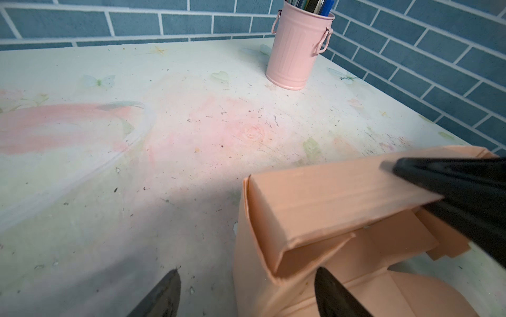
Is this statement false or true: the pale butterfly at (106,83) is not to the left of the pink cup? false
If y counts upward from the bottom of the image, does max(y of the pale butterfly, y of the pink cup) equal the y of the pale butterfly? no
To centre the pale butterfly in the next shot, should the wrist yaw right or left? left
